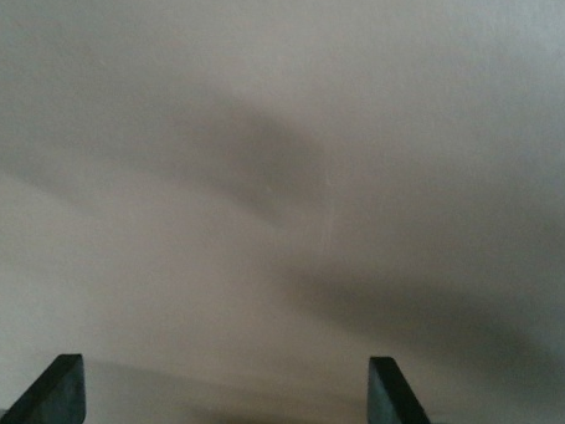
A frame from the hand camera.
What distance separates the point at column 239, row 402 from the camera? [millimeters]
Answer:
306 millimeters
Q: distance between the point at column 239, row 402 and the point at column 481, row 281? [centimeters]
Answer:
16.4 centimeters
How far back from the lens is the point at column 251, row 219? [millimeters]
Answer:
245 millimeters
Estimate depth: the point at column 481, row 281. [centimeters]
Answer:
25.0 centimeters
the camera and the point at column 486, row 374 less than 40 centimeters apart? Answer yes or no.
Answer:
Yes
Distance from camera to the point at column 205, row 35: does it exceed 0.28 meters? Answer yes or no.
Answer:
No
